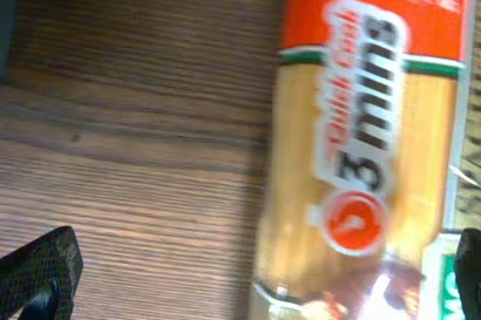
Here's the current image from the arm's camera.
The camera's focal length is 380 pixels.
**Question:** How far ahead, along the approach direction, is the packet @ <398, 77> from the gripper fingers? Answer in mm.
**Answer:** approx. 36 mm

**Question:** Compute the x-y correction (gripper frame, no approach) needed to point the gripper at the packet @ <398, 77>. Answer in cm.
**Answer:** right: 3.9 cm; up: 3.2 cm

